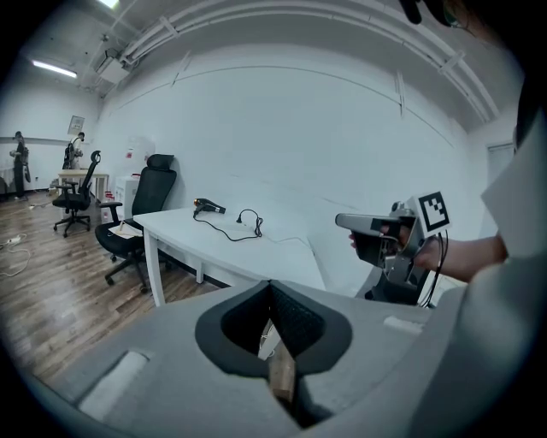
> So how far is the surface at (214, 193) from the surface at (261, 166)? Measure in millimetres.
453
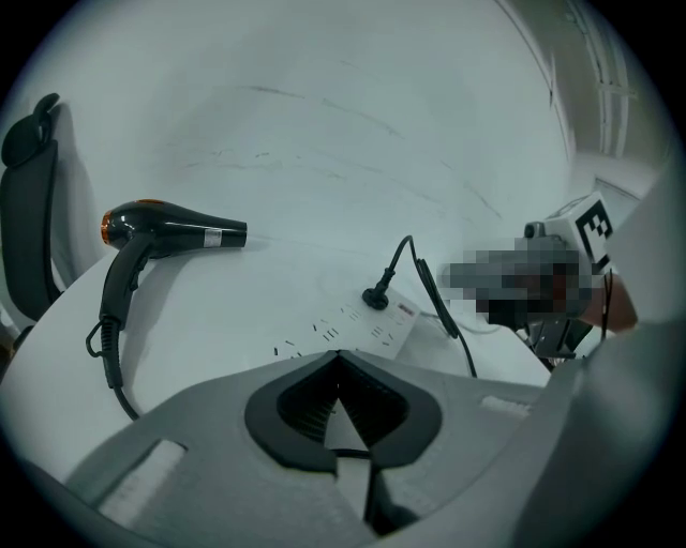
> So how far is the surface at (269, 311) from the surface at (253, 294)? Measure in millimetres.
37
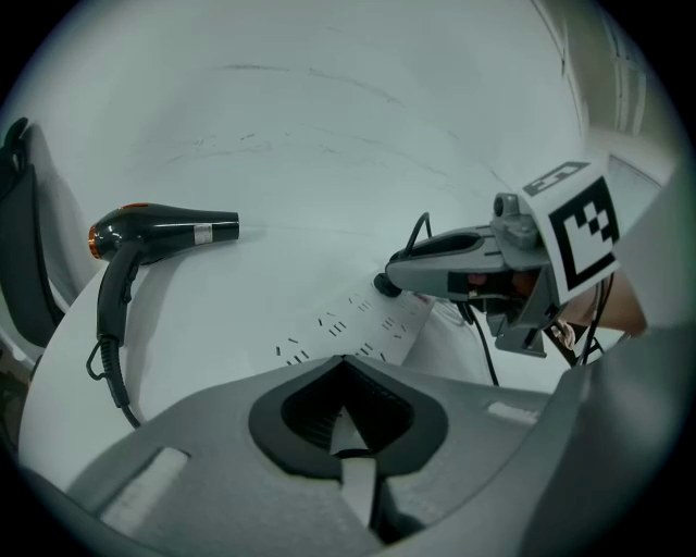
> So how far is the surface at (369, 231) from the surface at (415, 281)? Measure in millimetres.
302
